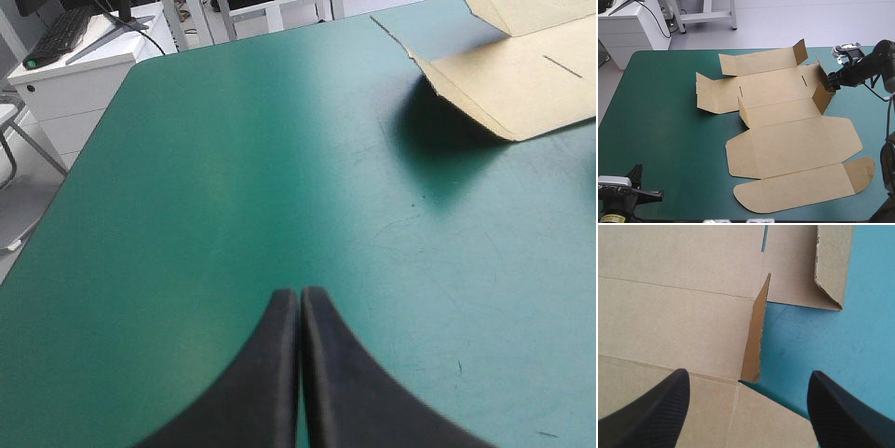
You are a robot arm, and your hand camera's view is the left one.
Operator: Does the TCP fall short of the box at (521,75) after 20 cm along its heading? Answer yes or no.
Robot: yes
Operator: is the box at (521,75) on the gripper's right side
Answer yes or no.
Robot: yes
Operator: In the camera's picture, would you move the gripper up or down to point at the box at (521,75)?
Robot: up
